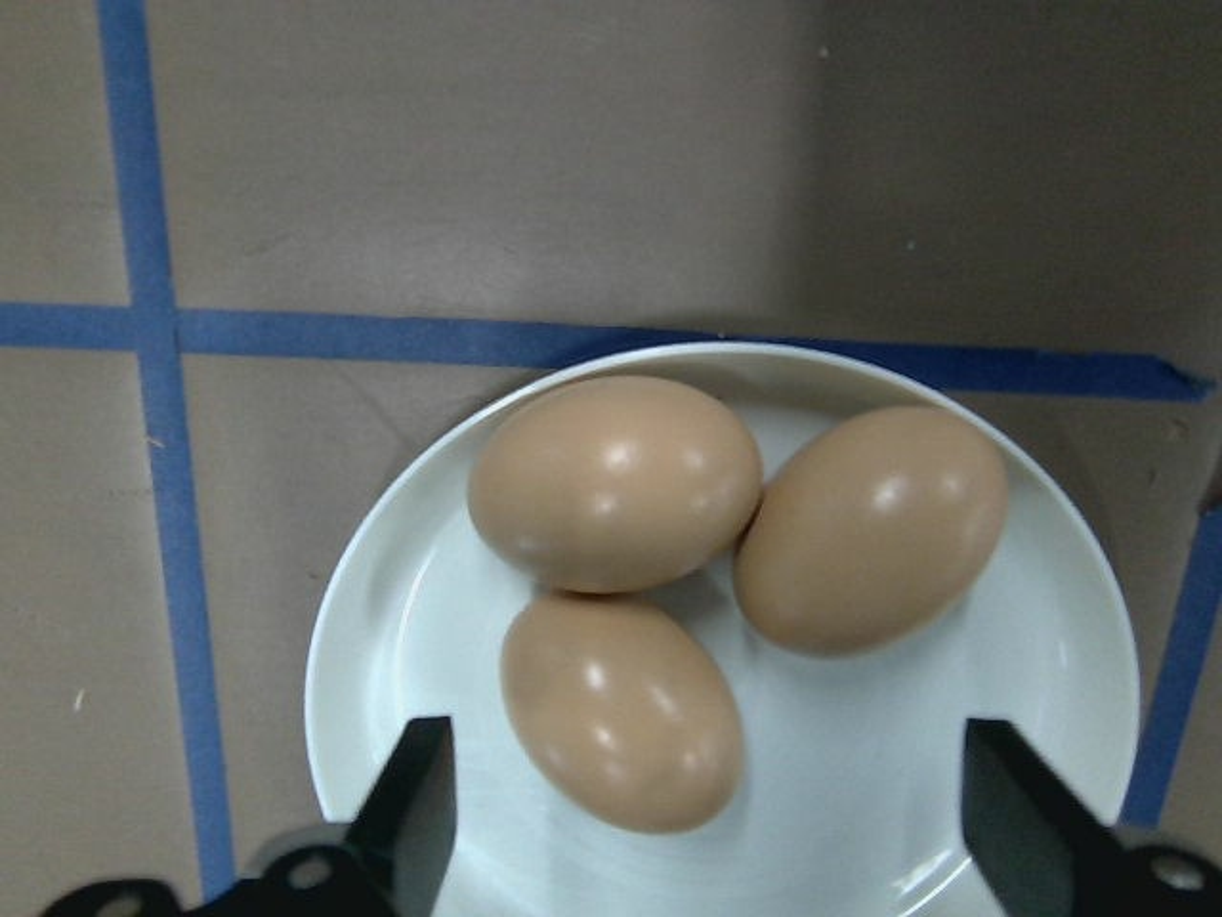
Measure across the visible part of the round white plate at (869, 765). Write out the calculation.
Real size: about 17.2 cm
Opposite edges: (314, 629), (1131, 629)
Apparent size = 1131 - 314 = 817 px
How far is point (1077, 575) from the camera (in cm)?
18.4
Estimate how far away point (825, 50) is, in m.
0.170
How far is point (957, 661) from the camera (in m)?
0.201
